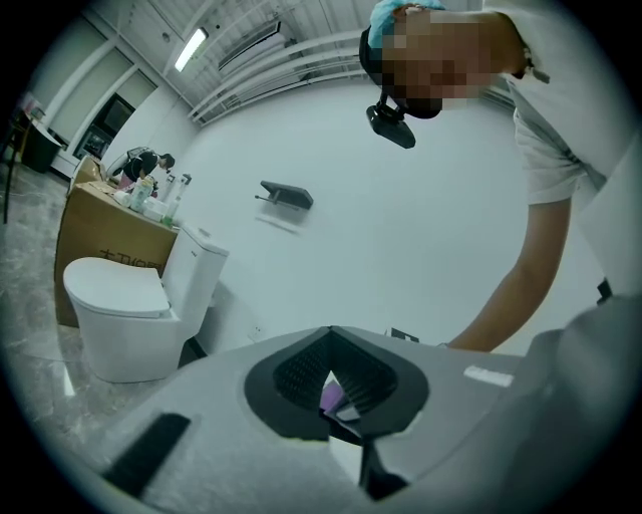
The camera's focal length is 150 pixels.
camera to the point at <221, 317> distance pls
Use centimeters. around 67.9 centimeters
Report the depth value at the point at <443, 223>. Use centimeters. around 49.7 centimeters
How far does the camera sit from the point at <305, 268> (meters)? around 0.615 meters
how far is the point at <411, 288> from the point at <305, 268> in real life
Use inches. around 16.1 inches
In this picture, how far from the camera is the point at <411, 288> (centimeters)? around 47.7 centimeters
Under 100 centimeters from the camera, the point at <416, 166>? yes
